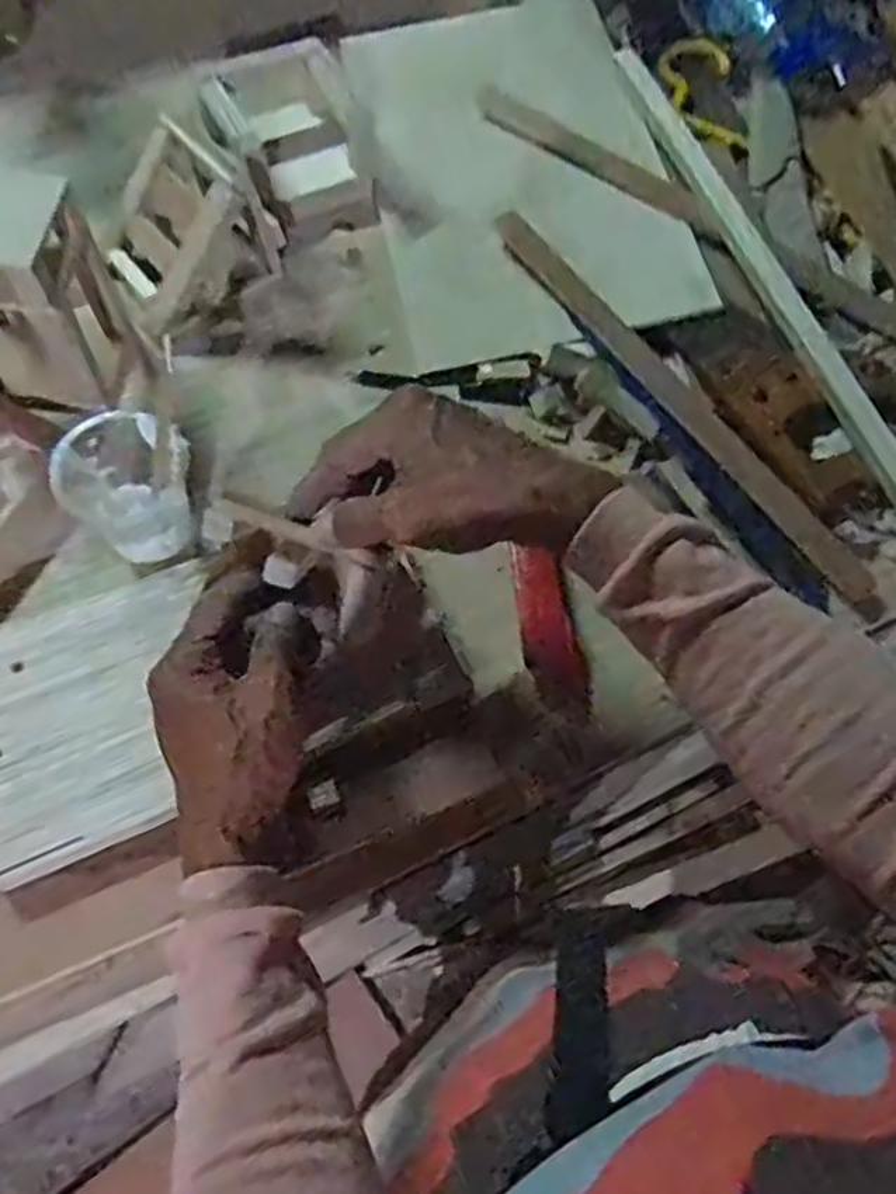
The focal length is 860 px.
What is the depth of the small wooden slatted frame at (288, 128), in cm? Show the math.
Edge pixels: (260, 51), (313, 240)
True size: about 15.0 cm
Size in pixels = sqrt((313 - 260)^2 + (240 - 51)^2) = 196 px
Distance = focal length * true size / size in pixels = 860 * 15.0 / 196 = 65.8 cm
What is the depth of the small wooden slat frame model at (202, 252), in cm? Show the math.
Edge pixels: (166, 115), (166, 359)
True size: about 16.7 cm
Size in pixels = 359 - 115 = 244 px
Distance = focal length * true size / size in pixels = 860 * 16.7 / 244 = 58.9 cm
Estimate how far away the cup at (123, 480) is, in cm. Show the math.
Edge pixels: (137, 412), (138, 571)
True size: about 9.3 cm
Size in pixels = sqrt((138 - 137)^2 + (571 - 412)^2) = 159 px
Distance = focal length * true size / size in pixels = 860 * 9.3 / 159 = 50.3 cm
